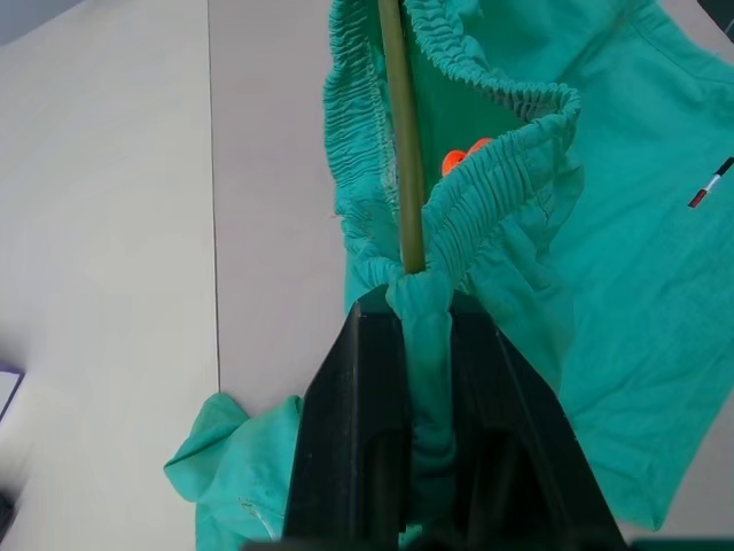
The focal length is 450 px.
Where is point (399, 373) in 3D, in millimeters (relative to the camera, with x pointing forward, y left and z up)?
(61, -5, -13)

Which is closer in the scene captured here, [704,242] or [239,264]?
[704,242]

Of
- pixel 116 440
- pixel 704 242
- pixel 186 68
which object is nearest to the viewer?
pixel 704 242

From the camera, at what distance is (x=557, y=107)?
0.340ft

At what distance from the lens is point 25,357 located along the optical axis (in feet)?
1.256

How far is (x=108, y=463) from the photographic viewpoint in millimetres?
312

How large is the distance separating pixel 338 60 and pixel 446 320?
0.117 meters

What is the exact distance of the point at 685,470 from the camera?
0.649 ft

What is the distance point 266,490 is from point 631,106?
28.7 centimetres

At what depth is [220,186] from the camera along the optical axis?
0.376 metres

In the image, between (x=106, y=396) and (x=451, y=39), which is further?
(x=106, y=396)

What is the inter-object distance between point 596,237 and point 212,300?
259mm

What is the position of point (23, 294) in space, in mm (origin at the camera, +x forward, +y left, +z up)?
(415, 315, -16)

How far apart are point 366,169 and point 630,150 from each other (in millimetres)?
191

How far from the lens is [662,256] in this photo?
0.765 ft

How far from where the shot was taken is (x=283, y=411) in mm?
248

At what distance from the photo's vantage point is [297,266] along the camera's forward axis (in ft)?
1.044

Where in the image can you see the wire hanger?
(401, 149)
